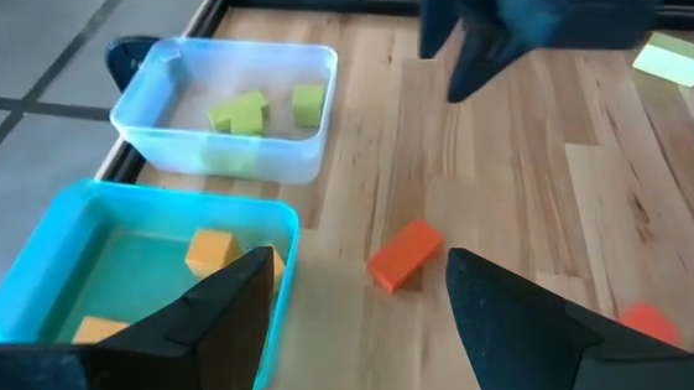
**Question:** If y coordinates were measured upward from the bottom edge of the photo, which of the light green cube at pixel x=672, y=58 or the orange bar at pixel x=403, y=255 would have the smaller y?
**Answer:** The orange bar

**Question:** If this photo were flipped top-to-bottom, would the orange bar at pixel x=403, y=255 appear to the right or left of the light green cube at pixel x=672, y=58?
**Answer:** Left

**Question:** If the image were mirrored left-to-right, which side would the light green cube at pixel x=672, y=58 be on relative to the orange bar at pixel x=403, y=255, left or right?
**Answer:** Left

